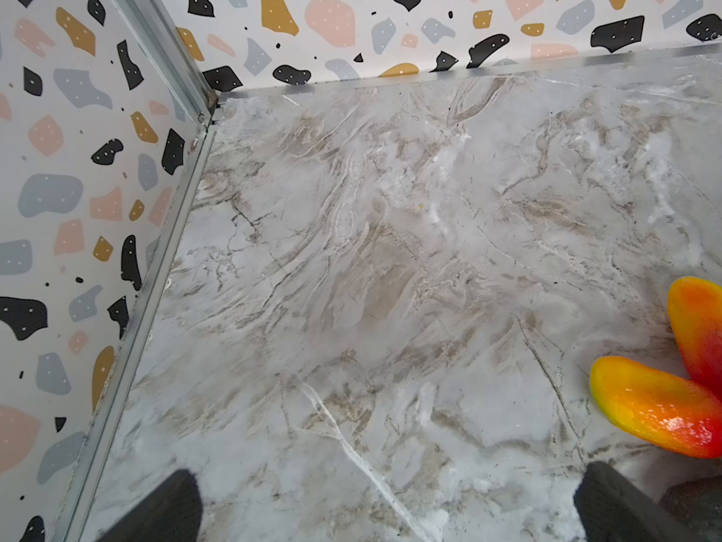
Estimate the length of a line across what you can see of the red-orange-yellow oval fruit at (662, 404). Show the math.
Real size ≈ 4.1 cm
Edges: (650, 442), (673, 375)
Size in the image = sqrt((673 - 650)^2 + (442 - 375)^2) = 71 px
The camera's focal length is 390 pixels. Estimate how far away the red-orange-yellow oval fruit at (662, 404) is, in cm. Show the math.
Depth = focal length * real size / size in the image = 390 * 4.1 / 71 = 22.5 cm
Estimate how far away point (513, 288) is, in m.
0.328
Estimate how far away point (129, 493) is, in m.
0.292
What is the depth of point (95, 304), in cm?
38.2
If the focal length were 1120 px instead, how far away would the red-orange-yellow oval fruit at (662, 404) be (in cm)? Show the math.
Depth = focal length * real size / size in the image = 1120 * 4.1 / 71 = 64.7 cm
